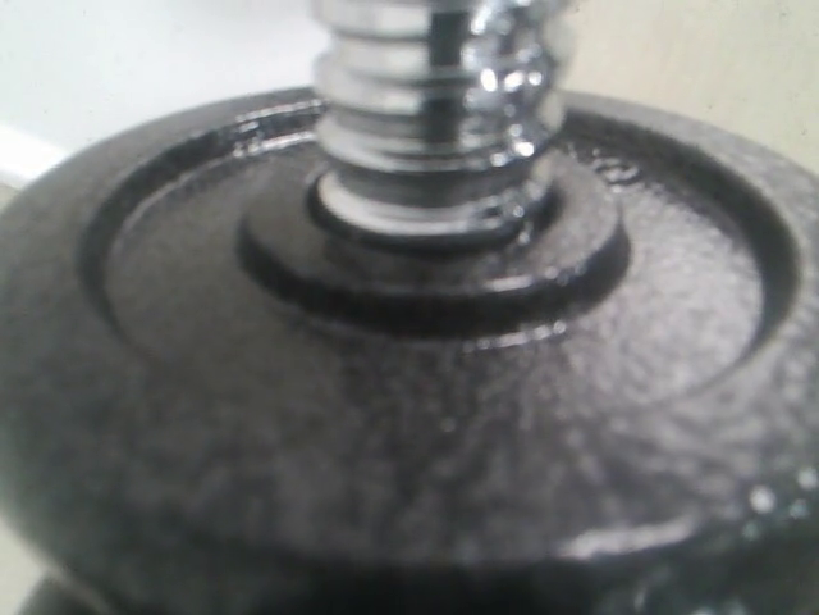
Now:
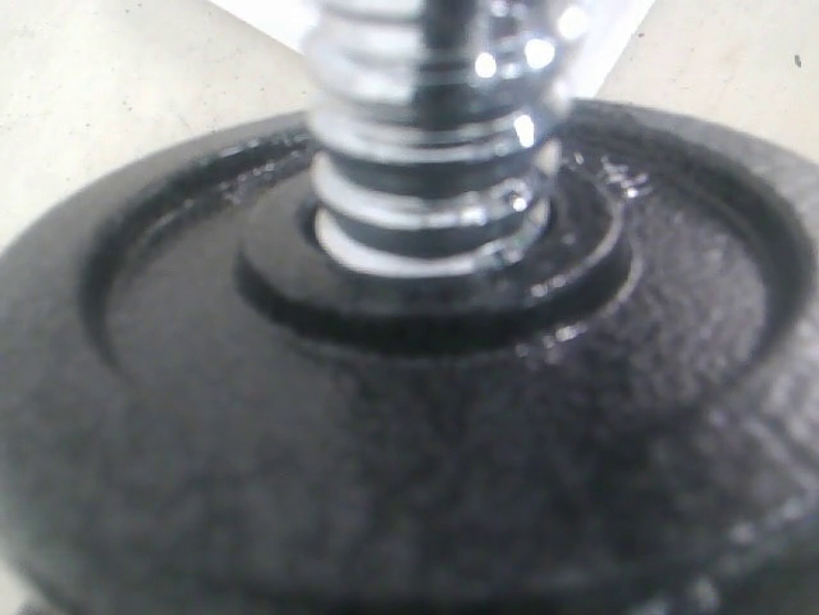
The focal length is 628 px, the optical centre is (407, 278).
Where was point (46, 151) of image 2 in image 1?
out of view
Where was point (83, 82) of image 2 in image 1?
out of view
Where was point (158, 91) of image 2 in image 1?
out of view
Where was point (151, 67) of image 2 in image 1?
out of view
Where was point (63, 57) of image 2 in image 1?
out of view
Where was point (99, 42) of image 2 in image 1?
out of view
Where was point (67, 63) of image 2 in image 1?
out of view
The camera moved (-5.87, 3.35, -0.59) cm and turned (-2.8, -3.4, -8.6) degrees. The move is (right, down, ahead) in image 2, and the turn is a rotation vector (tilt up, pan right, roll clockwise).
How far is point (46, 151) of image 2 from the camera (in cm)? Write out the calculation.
Same point in image 1: out of view, so can't triangulate
Estimated depth ≈ 27.9 cm
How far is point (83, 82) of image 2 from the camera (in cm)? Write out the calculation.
Same point in image 1: out of view, so can't triangulate
Estimated depth ≈ 27.8 cm
